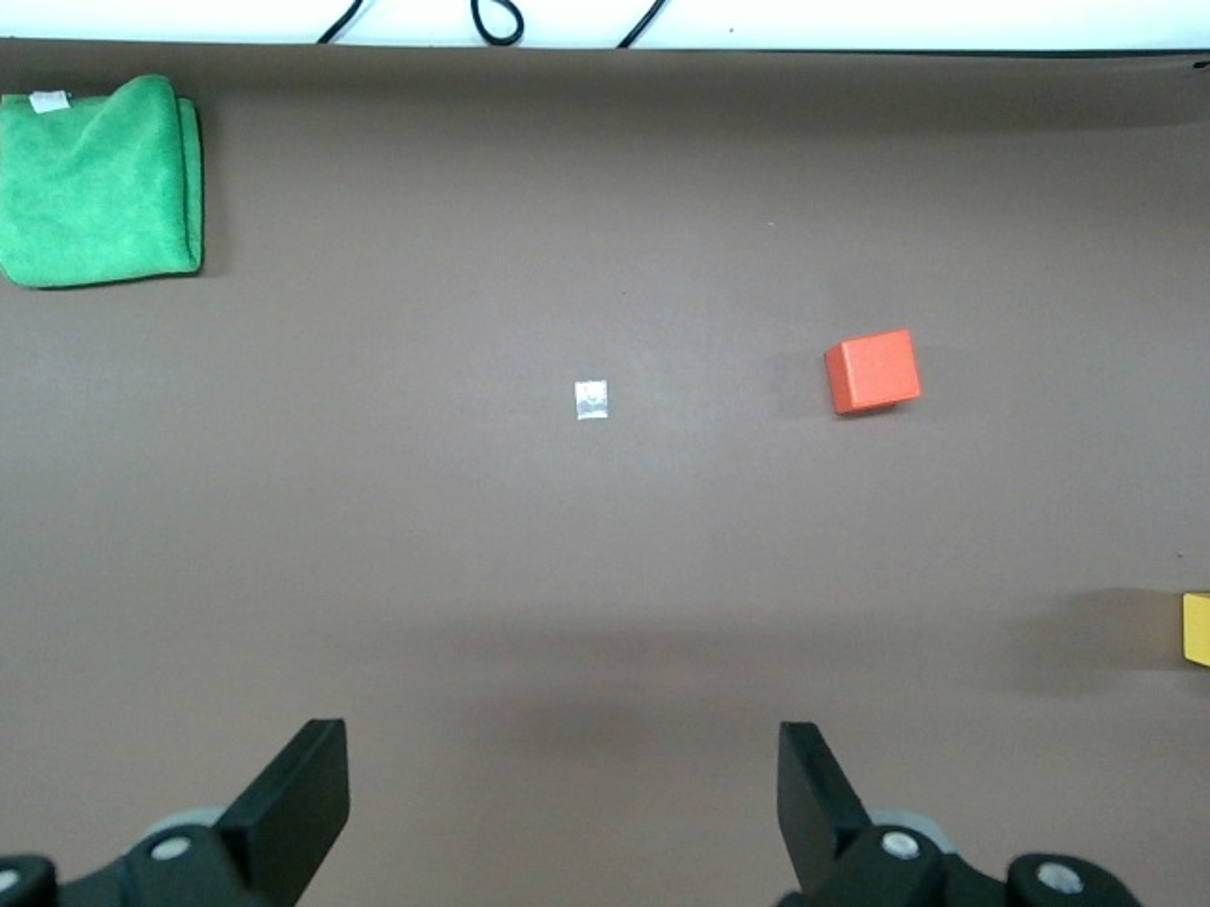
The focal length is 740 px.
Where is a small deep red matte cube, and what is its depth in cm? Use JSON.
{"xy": [872, 369], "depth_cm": 51.9}
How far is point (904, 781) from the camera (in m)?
0.558
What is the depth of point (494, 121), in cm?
58.5
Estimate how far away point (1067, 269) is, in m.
0.562
